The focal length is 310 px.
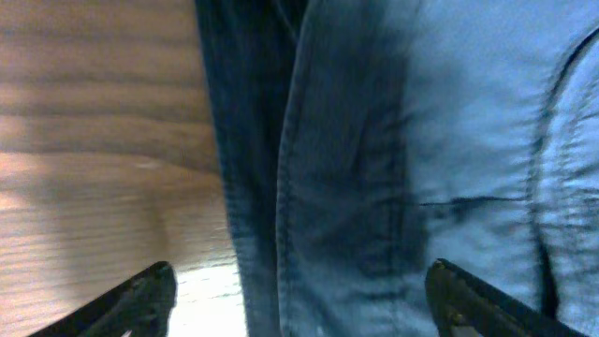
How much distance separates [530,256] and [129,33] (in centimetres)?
19.3

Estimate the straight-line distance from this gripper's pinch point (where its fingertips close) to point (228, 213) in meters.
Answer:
0.034

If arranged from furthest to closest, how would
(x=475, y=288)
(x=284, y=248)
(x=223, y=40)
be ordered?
(x=284, y=248)
(x=223, y=40)
(x=475, y=288)

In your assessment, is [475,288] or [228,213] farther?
[228,213]

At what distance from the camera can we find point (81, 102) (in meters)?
0.092

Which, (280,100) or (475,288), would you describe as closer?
(475,288)

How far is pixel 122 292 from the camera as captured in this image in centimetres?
7.1

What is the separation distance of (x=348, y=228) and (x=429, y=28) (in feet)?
0.280

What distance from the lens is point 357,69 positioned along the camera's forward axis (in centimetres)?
11.4

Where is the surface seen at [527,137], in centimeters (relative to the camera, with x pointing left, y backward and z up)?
(-10.4, -13.9, 1.5)

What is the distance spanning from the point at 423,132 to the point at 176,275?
0.363 feet

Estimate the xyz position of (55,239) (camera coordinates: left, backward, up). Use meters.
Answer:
(0.079, -0.097, -0.022)

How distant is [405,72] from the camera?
0.120 m

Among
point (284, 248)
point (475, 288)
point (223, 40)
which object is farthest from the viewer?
point (284, 248)

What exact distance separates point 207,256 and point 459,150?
11.3 cm

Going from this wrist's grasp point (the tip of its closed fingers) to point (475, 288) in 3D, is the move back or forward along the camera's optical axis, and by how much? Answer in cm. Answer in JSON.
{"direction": "back", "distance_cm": 2.3}

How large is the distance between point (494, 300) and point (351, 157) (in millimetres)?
67

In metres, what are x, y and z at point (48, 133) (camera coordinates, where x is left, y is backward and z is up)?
(0.077, -0.091, 0.011)

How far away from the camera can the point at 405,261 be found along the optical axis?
13.3 centimetres

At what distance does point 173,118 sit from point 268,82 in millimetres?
34

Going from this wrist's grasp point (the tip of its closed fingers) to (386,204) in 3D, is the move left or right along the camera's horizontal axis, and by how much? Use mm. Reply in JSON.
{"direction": "right", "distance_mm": 36}

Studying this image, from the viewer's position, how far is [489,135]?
135 mm

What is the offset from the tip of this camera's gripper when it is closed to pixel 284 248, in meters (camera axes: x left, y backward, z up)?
(0.006, -0.023, 0.003)

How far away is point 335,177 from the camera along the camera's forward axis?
120 mm

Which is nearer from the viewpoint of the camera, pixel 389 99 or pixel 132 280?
pixel 132 280

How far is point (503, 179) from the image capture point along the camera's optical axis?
140mm

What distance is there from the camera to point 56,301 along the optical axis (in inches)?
3.93
